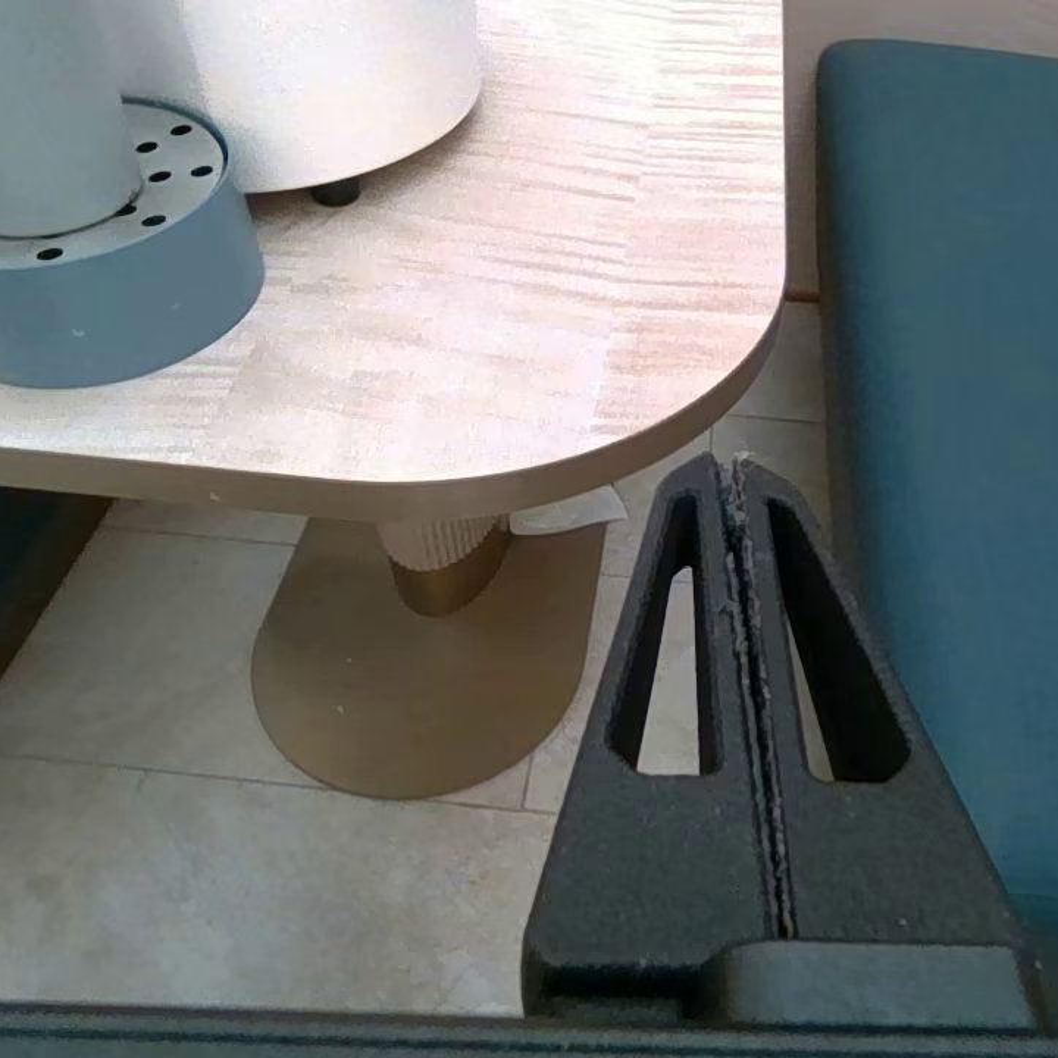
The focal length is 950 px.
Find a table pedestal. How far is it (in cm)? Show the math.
Location: (420, 644)
Edge pixels: (255, 645), (582, 668)
Size in the image = √((582 − 255)² + (668 − 645)²) = 328 px
True size ≈ 38.6 cm
Distance from the camera = focal length × true size / size in the image = 950 × 38.6 / 328 = 111.8 cm
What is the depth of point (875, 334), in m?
0.85
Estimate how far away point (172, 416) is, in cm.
32.6
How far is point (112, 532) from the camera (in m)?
1.22
